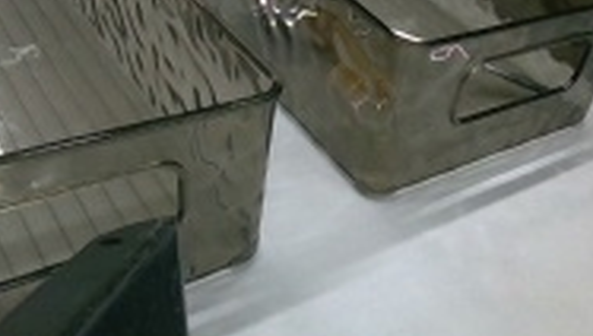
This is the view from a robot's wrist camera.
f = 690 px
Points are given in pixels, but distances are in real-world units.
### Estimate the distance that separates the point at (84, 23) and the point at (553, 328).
Around 271 millimetres.

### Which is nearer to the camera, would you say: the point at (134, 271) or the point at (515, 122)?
The point at (134, 271).

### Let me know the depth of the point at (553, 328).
Around 247 millimetres.

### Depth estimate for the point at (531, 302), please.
Around 257 millimetres.

